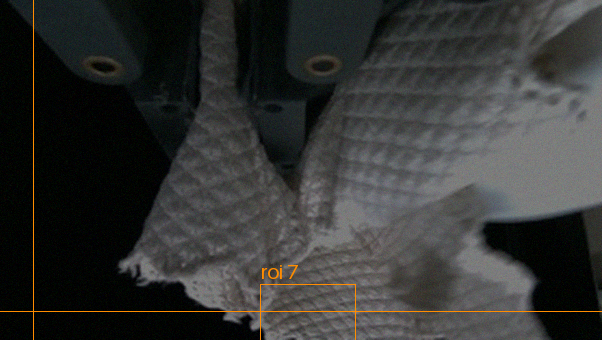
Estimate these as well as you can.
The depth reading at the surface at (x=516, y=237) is 137.9cm.
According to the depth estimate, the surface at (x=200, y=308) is 94.0cm from the camera.
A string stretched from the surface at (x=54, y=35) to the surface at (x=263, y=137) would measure 4.0cm.
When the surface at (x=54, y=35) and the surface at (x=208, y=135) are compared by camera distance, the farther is the surface at (x=208, y=135).
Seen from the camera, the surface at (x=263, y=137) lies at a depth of 9.0cm.
